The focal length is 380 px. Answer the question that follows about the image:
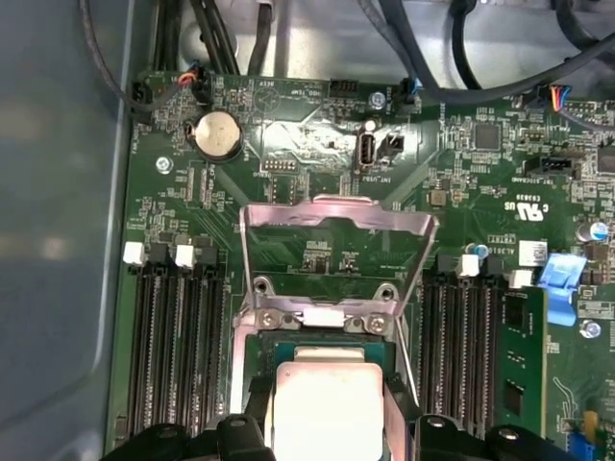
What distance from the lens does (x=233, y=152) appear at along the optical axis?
6.64 inches

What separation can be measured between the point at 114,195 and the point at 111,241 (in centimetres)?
2.0

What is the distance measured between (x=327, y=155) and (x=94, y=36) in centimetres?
10.0

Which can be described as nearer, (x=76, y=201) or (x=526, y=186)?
(x=76, y=201)

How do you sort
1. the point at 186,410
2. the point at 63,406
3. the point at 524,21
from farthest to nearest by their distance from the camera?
the point at 524,21 → the point at 186,410 → the point at 63,406

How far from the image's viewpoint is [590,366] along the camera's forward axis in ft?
0.553

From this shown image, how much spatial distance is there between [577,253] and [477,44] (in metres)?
0.113

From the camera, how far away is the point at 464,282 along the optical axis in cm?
16.3

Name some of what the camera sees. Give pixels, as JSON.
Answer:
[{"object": "cpu cover", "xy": [336, 213]}]

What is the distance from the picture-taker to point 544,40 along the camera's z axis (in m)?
0.193

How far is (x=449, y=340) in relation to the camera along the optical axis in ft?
0.539

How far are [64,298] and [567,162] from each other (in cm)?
21.0

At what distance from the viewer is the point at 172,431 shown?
10.0cm

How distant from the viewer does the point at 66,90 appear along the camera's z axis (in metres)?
0.129

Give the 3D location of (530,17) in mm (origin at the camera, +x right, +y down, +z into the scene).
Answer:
(116, -112, 194)

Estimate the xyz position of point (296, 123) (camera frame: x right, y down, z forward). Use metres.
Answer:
(-0.004, -0.050, 0.173)

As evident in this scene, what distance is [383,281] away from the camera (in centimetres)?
16.9
